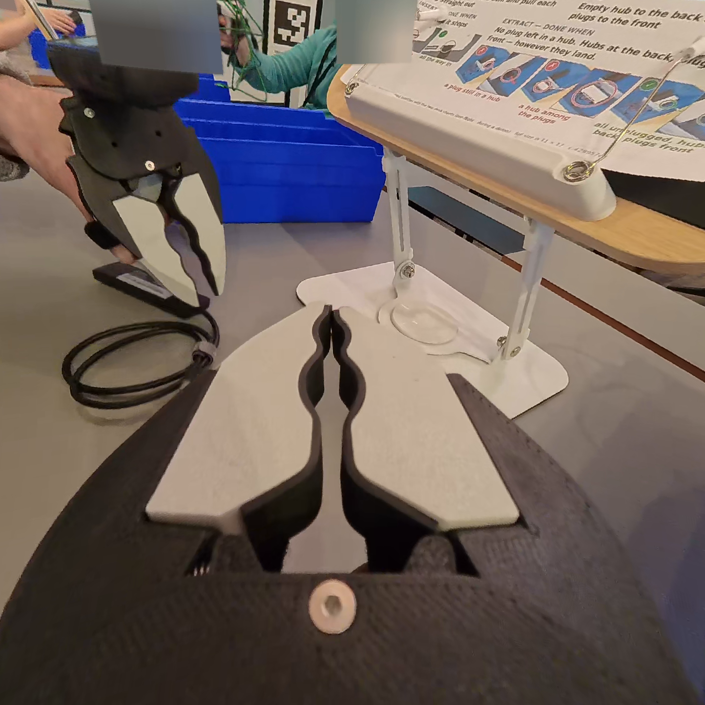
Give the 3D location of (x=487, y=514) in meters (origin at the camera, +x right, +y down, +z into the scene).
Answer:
(0.022, 0.027, 0.068)

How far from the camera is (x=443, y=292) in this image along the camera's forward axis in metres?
0.424

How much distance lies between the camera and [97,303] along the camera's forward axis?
12.77 inches

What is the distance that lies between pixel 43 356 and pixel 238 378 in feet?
0.872

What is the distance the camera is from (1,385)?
0.249 m

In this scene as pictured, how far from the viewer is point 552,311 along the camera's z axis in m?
0.440

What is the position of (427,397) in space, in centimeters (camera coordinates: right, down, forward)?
(1.7, 1.0, 9.0)

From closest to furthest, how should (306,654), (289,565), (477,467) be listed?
(306,654)
(477,467)
(289,565)

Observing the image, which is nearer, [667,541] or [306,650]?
[306,650]

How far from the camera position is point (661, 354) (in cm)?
40.7

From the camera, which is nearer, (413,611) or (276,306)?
(413,611)

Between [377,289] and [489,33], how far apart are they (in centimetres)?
22.2

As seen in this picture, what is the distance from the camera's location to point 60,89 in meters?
1.461

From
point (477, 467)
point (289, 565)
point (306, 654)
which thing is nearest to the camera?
point (306, 654)

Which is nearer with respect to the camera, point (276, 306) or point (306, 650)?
point (306, 650)

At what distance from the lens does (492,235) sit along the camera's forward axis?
585 mm

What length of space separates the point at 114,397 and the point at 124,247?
10.4cm

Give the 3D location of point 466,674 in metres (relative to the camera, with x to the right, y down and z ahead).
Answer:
(0.013, 0.036, 0.048)

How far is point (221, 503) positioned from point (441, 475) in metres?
0.039

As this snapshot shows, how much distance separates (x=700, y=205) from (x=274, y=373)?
0.190 metres

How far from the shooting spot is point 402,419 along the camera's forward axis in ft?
0.277

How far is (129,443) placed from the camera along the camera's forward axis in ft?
0.248
